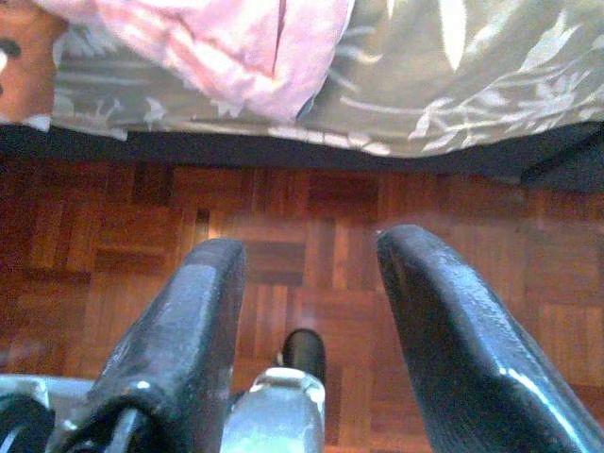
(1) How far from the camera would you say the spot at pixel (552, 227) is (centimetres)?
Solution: 67.9 centimetres
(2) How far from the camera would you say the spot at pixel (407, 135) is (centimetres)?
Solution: 43.7 centimetres
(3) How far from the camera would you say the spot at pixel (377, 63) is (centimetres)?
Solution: 32.8 centimetres
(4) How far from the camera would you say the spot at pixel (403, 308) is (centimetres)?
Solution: 8.8 centimetres
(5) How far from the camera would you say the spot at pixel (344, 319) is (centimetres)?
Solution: 67.2 centimetres
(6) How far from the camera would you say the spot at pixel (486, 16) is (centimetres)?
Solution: 29.7 centimetres
